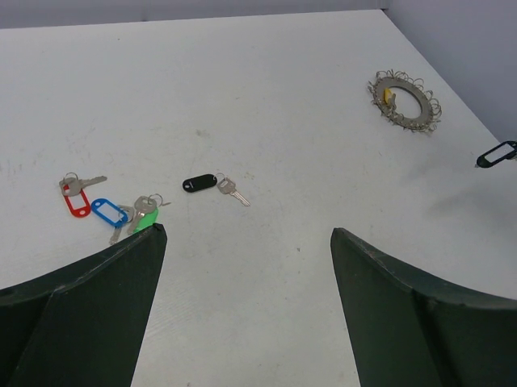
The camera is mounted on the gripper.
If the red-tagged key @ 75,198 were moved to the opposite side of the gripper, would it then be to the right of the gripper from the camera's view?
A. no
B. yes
B.
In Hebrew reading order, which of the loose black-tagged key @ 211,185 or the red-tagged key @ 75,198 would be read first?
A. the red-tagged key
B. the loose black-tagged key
B.
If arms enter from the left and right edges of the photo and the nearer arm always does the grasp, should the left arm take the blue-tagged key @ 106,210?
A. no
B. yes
B.
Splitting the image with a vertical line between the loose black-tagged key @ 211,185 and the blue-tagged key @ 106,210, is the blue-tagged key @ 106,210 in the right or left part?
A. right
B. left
B.
